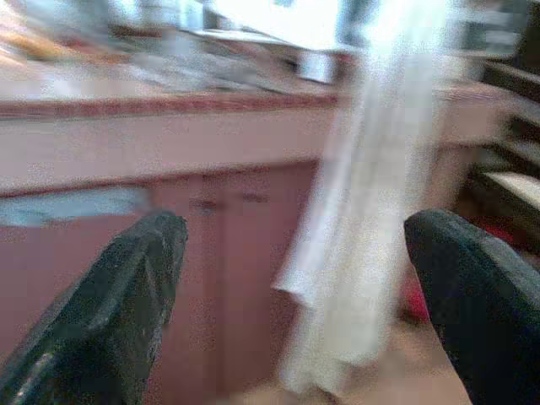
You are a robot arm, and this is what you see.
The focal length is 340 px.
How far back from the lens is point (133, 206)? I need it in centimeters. approx. 41.0 cm
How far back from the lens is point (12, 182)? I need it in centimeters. approx. 31.7 cm
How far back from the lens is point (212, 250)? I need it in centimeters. approx. 50.7 cm
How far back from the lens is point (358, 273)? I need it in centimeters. approx. 50.9 cm
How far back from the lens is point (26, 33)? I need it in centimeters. approx. 49.5 cm
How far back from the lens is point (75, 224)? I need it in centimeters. approx. 38.9 cm
